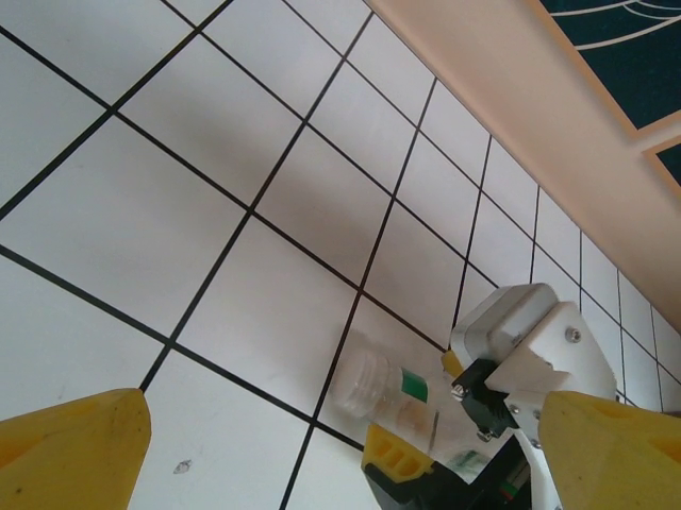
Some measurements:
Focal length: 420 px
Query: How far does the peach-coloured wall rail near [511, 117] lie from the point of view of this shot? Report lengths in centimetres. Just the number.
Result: 52.7
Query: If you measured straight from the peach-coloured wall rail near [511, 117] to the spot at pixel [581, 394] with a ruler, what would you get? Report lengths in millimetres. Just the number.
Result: 515
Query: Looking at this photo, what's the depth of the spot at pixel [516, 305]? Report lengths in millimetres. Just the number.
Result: 155
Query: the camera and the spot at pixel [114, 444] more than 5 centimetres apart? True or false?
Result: true
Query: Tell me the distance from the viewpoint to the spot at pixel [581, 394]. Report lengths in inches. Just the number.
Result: 3.4
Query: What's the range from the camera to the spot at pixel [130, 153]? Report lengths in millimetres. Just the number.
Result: 245
